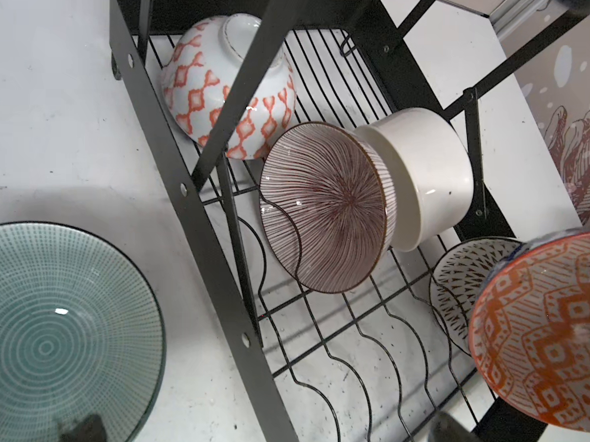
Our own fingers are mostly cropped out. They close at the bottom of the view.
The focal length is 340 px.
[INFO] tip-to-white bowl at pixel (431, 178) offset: 4.8 inches right, then 0.6 inches up, then 6.6 inches forward.
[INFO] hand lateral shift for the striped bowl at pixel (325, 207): 2.1 inches right.
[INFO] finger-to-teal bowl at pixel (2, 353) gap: 6.3 inches.
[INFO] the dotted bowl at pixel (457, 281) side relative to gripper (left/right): Right.
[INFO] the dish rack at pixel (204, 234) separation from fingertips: 5.1 inches.
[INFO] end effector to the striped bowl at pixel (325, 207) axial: 7.7 inches.
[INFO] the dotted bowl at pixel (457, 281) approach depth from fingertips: 8.4 inches.
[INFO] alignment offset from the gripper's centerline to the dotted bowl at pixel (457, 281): 7.6 inches right, then 3.9 inches down.
